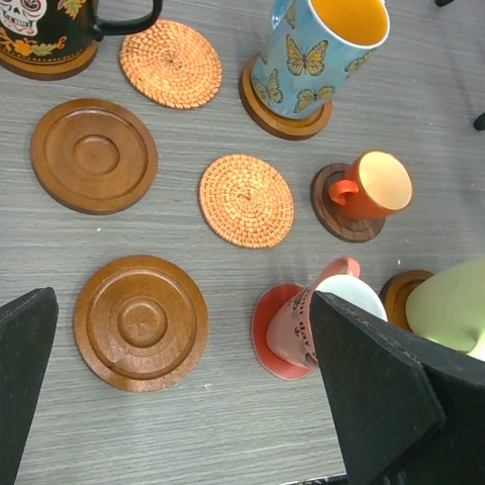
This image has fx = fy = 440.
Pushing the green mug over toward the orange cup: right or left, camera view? left
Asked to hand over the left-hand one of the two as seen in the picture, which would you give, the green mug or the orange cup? the orange cup
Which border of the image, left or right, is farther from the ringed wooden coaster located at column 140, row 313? right
